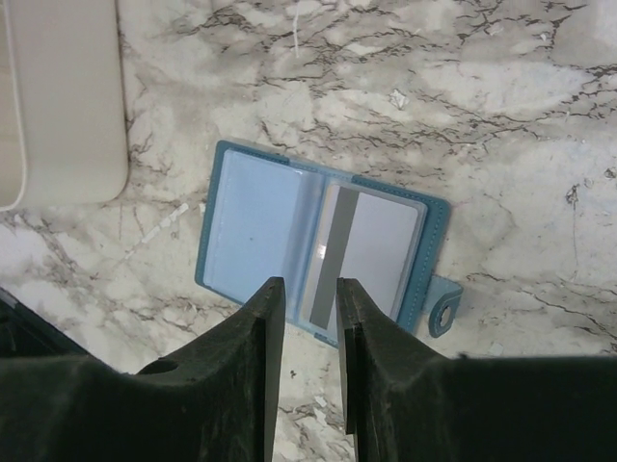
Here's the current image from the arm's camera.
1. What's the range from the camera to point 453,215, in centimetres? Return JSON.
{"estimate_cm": 21.4}
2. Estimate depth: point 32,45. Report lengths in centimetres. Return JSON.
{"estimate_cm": 28.0}
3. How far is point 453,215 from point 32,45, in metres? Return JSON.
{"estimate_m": 0.286}
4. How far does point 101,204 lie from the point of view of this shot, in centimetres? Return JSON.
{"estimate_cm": 37.2}
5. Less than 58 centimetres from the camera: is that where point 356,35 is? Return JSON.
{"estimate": true}
